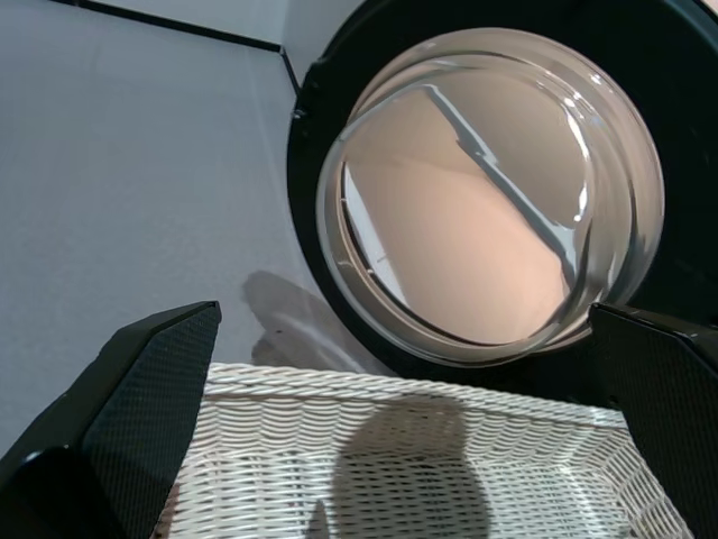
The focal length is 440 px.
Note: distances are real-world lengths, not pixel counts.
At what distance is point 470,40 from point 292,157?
222mm

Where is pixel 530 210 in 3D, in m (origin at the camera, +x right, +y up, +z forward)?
(0.130, 0.048, 0.327)

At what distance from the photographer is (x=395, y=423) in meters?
0.316

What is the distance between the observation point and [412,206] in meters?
0.382

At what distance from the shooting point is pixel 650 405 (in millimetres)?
90

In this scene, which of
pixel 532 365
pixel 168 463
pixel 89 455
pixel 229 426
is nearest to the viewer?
pixel 89 455

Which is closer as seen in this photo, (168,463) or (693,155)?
(168,463)

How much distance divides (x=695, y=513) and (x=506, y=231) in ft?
0.938

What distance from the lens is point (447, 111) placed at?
1.077 feet

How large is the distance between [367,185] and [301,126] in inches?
4.46

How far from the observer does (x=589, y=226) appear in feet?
1.014

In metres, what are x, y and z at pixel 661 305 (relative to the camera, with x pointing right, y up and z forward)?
(0.234, -0.024, 0.331)

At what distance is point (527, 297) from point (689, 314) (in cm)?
11.5

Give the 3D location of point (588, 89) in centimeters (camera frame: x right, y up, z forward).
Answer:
(15.2, 12.1, 28.3)

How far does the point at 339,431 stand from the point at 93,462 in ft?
0.847

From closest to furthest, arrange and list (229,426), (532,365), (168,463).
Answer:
(168,463), (229,426), (532,365)

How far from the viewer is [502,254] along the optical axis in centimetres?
35.5

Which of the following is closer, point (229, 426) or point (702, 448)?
point (702, 448)

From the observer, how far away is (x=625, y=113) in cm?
28.4

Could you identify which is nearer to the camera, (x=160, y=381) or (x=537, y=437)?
(x=160, y=381)

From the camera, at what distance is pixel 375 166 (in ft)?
1.248

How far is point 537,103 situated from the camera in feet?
0.966

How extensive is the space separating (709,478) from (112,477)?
0.328 feet
